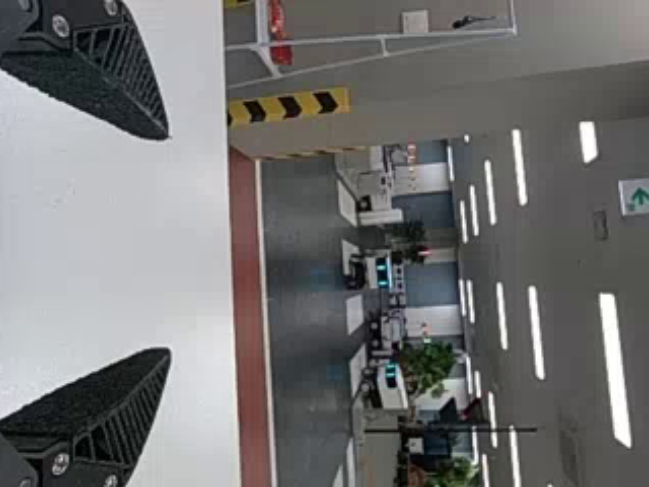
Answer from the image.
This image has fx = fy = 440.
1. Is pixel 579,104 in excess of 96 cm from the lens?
Yes.
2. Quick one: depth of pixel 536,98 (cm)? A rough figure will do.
About 228 cm.
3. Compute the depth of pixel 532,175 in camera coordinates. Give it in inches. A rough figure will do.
About 225 in.
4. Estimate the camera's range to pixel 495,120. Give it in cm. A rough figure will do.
About 259 cm.
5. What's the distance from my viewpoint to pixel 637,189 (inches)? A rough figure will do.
About 108 in.
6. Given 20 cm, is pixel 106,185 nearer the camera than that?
No.
